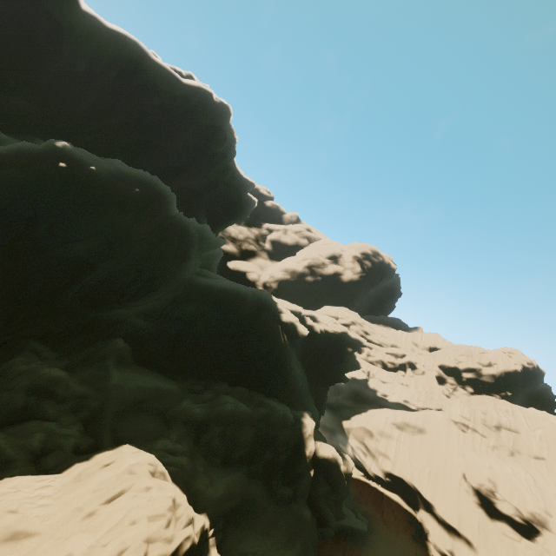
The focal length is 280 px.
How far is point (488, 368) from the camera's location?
171 feet

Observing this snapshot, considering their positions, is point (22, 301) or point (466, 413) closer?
point (22, 301)

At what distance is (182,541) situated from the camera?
9703 millimetres

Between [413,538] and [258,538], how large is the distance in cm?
2698

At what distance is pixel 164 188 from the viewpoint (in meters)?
23.4

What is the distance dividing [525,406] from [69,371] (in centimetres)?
7311

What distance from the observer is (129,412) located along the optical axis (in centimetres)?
1537

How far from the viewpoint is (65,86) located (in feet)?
101

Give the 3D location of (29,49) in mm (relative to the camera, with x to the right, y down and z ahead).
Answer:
(-25664, -23597, 28766)

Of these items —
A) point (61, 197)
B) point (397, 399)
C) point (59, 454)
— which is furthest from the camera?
point (397, 399)

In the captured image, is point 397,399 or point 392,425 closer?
point 392,425

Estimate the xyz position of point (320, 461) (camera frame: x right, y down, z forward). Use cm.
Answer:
(335, 1462, 2212)

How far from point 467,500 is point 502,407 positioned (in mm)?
16988

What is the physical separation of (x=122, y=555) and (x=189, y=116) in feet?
136

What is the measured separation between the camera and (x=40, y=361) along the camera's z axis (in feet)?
56.9

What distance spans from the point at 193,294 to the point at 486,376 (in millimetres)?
55161

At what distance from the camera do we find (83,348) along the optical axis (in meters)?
19.5

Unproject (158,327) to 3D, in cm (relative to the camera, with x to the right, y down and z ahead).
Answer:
(-1007, 421, 2344)

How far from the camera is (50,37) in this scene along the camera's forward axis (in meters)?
30.0

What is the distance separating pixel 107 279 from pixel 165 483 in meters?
13.8

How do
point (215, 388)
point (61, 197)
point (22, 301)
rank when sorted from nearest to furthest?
point (61, 197) < point (22, 301) < point (215, 388)

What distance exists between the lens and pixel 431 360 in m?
55.3

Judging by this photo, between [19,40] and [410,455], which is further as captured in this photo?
[410,455]
